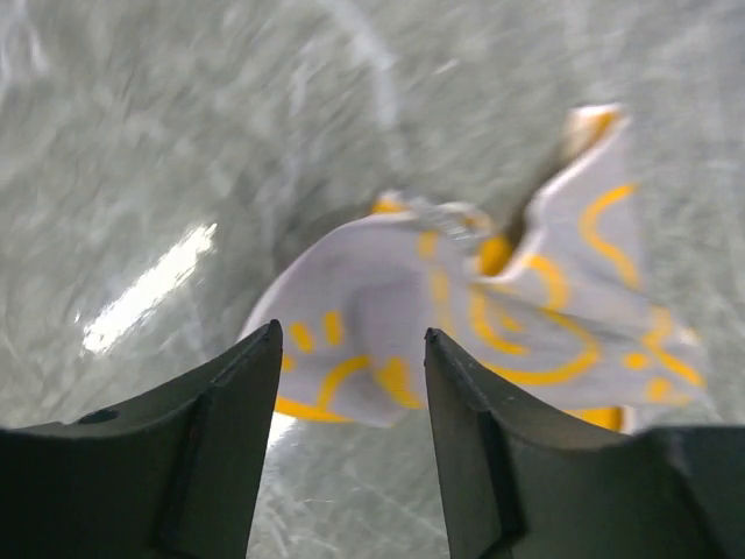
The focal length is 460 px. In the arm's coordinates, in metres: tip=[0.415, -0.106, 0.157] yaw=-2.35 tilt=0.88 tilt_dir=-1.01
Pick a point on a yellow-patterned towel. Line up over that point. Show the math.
Yellow-patterned towel: at (554, 311)
Spot straight below the gripper: (305, 304)
Offset right in the image ≈ 0.150 m
Offset up in the image ≈ -0.004 m
Image right, in the arm's axes = (cos(yaw), sin(yaw)) = (cos(-2.35), sin(-2.35)) = (-0.703, -0.711)
Image up, in the arm's axes = (-sin(yaw), cos(yaw)) = (0.711, -0.703)
Move = offset right · image right + offset up · image up = 0.150 · (-0.703, -0.711) + (-0.004) · (0.711, -0.703) = (-0.108, -0.104) m
New position = tip + move = (0.415, -0.106) + (-0.108, -0.104) = (0.307, -0.210) m
Length of the move = √((-0.108)² + (-0.104)²) = 0.150 m
Lined up already (within 0.02 m)? 0.150 ≥ 0.02, so no
